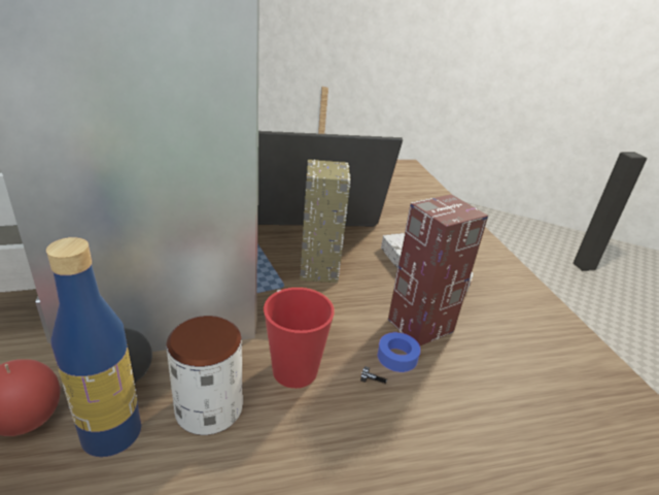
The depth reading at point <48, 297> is 52.6 centimeters.
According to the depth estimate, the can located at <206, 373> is 46.0 centimeters from the camera.
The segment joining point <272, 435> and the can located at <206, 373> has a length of 11.6 centimeters.
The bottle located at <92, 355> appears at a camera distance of 41.1 centimeters.
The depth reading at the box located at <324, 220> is 70.8 centimeters.
